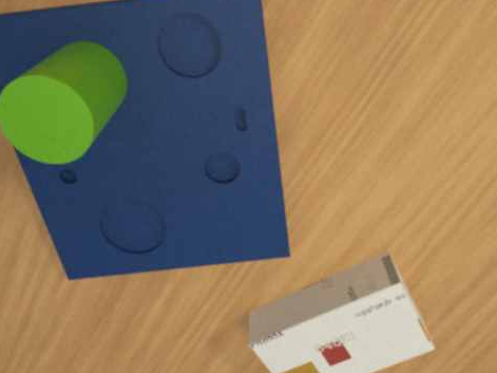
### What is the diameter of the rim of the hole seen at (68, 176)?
1.1 cm

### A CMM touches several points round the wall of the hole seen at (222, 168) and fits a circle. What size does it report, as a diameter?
2.2 cm

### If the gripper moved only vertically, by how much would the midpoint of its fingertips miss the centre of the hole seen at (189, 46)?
5.6 cm

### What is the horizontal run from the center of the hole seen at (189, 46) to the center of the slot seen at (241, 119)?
4.9 cm

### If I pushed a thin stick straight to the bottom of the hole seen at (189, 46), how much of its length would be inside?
0.5 cm

